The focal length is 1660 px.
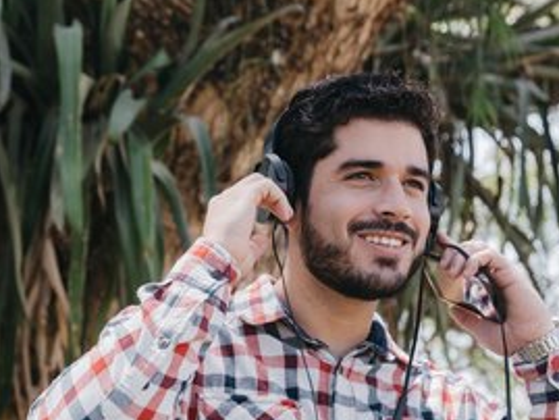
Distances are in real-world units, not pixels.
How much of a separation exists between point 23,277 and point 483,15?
145 centimetres

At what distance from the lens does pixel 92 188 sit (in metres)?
3.14

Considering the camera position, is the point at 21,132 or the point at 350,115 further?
the point at 21,132

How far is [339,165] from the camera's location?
5.46 ft

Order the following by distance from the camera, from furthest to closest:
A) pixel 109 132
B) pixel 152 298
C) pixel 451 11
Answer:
pixel 451 11, pixel 109 132, pixel 152 298

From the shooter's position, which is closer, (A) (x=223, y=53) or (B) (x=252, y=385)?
(B) (x=252, y=385)

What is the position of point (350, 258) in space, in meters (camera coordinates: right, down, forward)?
(0.07, 0.05, 1.61)

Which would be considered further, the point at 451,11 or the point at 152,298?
the point at 451,11

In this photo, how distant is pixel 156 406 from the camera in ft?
5.04

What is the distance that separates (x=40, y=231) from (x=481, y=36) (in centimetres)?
132

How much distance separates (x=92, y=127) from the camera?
123 inches

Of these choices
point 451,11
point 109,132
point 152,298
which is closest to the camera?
point 152,298

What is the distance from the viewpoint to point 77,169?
291 cm

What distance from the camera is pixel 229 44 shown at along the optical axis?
3.23 m

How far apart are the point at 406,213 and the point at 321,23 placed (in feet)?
6.12

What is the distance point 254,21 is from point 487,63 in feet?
2.96

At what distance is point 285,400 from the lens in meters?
1.61

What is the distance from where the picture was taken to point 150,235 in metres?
2.96

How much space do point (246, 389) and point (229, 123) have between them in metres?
1.88

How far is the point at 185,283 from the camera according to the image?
5.21ft

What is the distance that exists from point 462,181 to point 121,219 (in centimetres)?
115

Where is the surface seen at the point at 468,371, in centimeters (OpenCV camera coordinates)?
(77, 66, 675)

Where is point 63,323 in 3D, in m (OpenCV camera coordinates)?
(-0.40, 0.21, 3.13)
